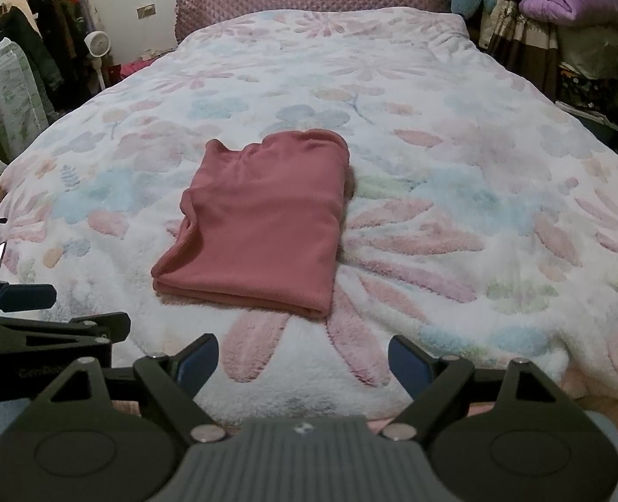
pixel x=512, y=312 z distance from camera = 25.9 cm
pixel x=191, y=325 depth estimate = 27.4 cm
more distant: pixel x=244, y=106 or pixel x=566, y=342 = Pixel x=244, y=106
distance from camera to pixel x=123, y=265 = 32.7 cm
